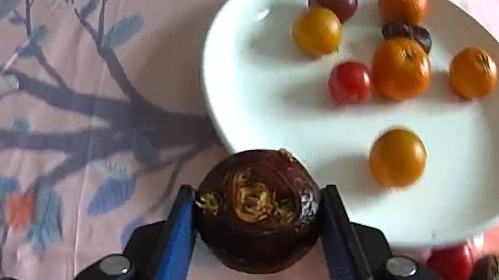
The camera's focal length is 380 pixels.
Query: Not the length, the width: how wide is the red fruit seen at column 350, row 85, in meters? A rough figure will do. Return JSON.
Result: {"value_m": 0.03}
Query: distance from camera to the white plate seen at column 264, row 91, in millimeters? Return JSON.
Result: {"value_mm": 264}
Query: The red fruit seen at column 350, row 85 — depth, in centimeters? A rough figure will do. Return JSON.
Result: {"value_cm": 24}
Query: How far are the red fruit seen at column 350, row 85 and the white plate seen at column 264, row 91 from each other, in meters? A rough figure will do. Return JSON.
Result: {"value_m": 0.06}
